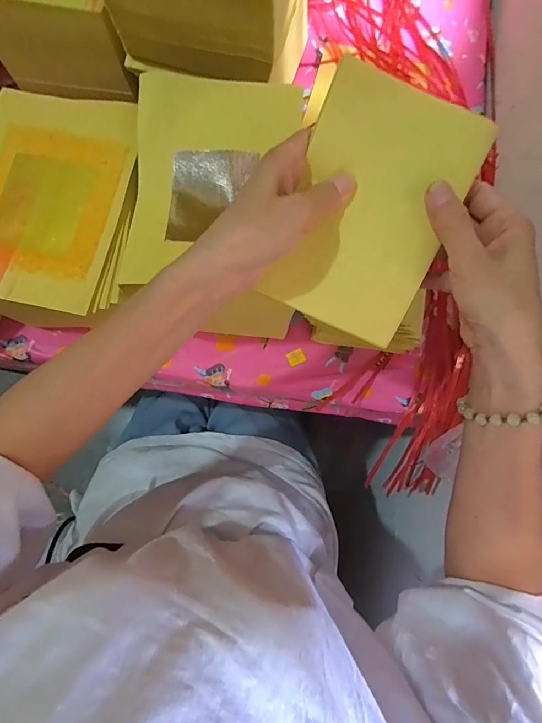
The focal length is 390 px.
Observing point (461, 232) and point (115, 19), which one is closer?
point (461, 232)

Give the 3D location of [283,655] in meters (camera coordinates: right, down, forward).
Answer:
(0.007, 0.165, 0.216)

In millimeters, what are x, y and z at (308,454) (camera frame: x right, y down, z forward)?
(62, 154, 643)

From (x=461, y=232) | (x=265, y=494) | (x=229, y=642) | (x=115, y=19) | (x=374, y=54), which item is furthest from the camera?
(x=374, y=54)

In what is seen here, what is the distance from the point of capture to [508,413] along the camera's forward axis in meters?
0.265

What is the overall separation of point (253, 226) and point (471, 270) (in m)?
0.144

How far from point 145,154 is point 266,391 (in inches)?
11.18

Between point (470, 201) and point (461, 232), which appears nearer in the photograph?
point (461, 232)

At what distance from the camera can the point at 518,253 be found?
0.818 ft

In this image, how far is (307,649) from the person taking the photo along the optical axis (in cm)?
22.8

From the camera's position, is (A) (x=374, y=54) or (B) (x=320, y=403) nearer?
(B) (x=320, y=403)

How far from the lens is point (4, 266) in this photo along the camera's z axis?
37.5 cm

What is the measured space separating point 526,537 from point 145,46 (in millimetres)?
554

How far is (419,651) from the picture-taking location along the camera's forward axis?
0.922 feet

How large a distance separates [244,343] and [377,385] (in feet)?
0.564

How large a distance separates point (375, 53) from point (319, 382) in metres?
0.488

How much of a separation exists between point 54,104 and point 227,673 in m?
0.526

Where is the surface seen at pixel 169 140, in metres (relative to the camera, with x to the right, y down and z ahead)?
(-0.099, -0.216, 0.378)

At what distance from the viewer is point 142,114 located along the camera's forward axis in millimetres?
370

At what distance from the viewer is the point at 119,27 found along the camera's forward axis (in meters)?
0.370

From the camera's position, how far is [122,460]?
57.8 cm

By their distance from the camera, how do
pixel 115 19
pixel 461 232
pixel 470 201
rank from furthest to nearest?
pixel 115 19, pixel 470 201, pixel 461 232

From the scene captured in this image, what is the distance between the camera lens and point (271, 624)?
0.763 ft
